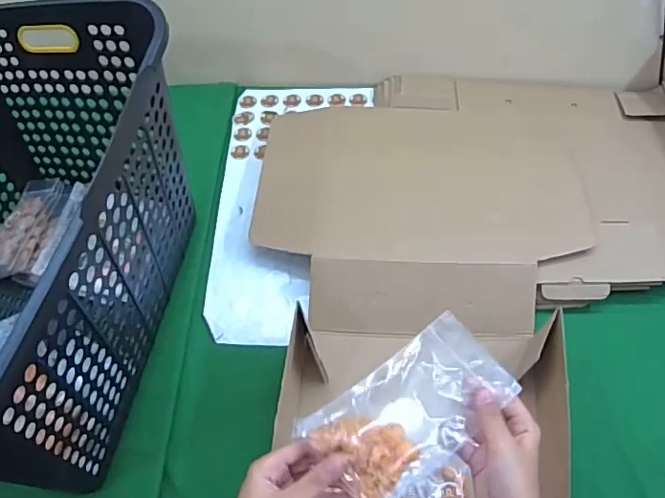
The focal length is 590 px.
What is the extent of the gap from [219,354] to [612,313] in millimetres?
533

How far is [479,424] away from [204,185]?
0.60 m

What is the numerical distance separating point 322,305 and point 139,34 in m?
0.42

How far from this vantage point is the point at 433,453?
452 millimetres

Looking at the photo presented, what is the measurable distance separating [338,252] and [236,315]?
162mm

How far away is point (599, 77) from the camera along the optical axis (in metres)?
0.97

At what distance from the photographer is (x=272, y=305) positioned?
0.81 m

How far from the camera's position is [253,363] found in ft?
2.65

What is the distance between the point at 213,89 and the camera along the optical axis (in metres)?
1.00

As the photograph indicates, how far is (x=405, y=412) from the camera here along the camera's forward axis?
46.4 cm

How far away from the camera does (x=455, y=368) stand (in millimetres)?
495

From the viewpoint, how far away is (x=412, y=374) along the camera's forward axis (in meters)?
0.49

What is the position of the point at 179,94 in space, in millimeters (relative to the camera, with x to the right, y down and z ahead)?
(-268, -267, 976)

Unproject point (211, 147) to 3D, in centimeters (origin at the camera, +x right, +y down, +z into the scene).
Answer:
(-19.8, -16.4, 93.6)

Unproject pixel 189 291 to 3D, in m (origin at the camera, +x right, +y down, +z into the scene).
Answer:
(-0.197, 0.061, 0.802)

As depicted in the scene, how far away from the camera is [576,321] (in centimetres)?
74.3
